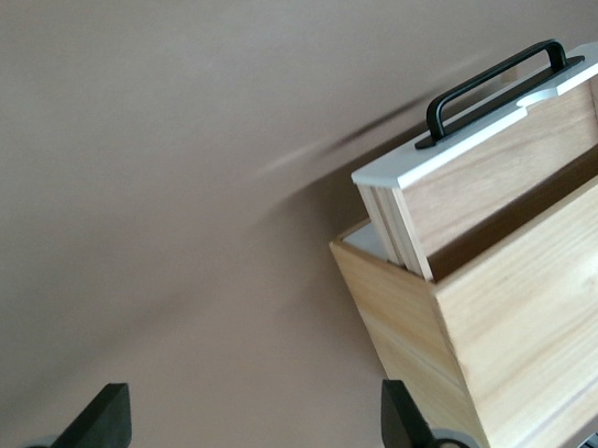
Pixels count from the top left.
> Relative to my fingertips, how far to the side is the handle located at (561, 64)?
I'd say 27.6 cm right.
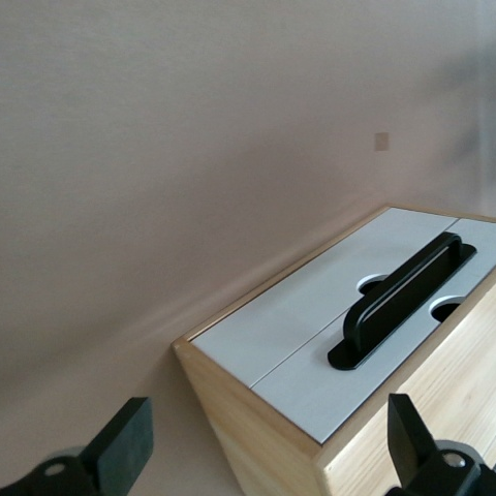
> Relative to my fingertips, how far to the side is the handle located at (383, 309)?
I'd say 8.3 cm right.
